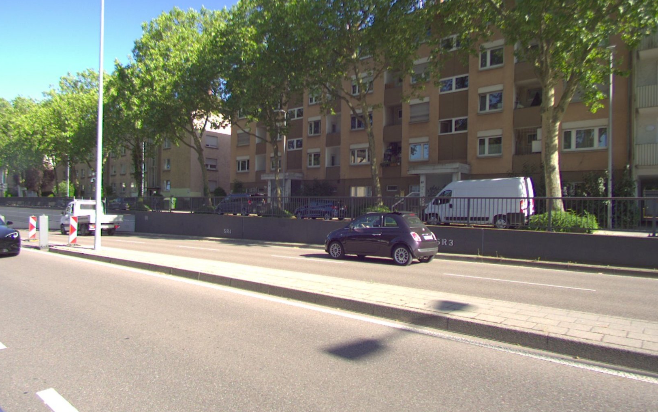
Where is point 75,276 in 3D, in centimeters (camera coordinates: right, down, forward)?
(-557, 151, 854)

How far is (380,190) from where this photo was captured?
25430 millimetres

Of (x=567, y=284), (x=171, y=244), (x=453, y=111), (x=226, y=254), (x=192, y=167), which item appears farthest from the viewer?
(x=192, y=167)

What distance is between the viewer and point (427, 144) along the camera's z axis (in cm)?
2907

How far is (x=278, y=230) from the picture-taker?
62.7 feet

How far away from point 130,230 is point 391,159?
65.7ft

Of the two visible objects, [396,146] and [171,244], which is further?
[396,146]

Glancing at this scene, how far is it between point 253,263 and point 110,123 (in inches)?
1362

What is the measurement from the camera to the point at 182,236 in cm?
2425

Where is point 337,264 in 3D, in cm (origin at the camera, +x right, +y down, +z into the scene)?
(22, 160, 1138)

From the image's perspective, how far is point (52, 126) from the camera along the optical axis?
47.1 meters

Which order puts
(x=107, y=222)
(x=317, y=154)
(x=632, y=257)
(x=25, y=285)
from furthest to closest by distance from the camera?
(x=317, y=154), (x=107, y=222), (x=632, y=257), (x=25, y=285)

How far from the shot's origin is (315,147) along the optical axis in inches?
1393

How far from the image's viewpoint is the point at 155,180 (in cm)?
5280

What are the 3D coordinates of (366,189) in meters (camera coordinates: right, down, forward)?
(2.94, -1.27, 32.26)

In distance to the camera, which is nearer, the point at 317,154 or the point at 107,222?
the point at 107,222

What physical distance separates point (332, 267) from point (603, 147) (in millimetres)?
19591

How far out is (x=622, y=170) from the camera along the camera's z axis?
2219cm

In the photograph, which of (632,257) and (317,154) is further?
(317,154)

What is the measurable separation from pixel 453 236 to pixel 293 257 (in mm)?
5207

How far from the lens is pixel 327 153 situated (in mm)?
35007

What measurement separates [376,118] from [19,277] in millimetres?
26640

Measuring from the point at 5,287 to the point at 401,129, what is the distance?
2658cm
